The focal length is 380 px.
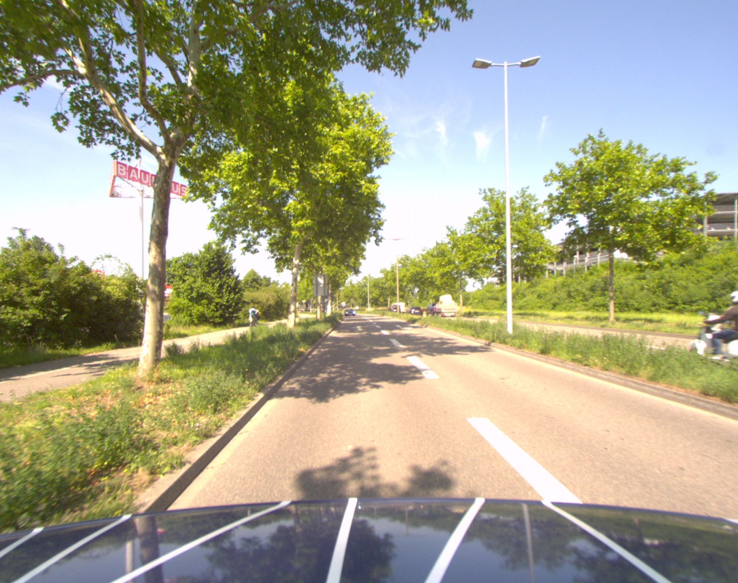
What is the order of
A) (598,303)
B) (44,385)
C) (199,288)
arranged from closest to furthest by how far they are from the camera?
(44,385), (199,288), (598,303)

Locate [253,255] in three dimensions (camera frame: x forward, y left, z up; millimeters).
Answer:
(24294, 7522, 2307)

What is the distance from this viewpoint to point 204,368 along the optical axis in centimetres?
913

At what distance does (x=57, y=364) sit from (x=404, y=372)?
1079cm

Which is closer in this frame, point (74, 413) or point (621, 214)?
point (74, 413)

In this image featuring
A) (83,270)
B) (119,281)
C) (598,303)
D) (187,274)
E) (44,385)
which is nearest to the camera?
(44,385)

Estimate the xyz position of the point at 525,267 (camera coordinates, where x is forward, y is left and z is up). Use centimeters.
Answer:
(3557, -1447, 211)

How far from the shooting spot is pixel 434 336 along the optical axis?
18.6m

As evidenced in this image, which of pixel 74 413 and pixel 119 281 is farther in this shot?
pixel 119 281

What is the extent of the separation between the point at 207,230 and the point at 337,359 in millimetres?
13576

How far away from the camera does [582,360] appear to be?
7.90m

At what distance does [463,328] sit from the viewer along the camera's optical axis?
17524 mm

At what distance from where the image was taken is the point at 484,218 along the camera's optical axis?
123ft

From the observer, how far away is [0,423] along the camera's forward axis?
16.5ft

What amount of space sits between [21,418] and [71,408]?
2.03 ft

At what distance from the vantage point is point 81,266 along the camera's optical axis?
45.8 ft

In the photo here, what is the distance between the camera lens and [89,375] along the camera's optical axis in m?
9.16

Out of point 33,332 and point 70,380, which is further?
point 33,332

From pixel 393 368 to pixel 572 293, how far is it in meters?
45.0

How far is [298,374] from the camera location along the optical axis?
355 inches

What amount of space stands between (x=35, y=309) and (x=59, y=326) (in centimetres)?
91

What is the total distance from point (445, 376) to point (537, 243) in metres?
28.4

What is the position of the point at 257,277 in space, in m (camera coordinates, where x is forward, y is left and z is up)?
(72.23, 21.70, 2.63)
